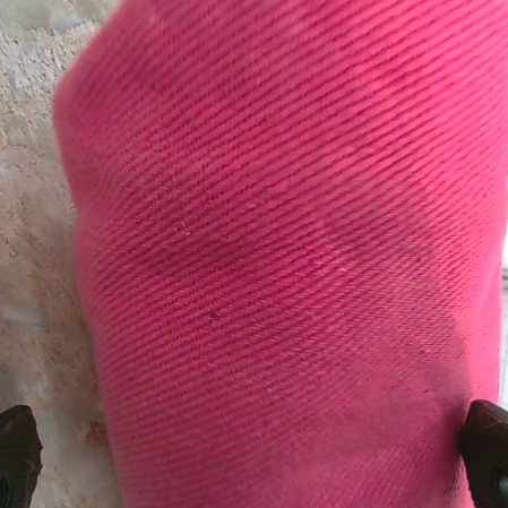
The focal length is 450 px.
How far left/right must the TCP travel to sit in line with the pink fabric at (287, 166)? Answer: 0.5 centimeters to the right
In the wrist camera, up or down from the end effector centerline, how far is the pink fabric at (287, 166)? Answer: 5.7 centimeters up
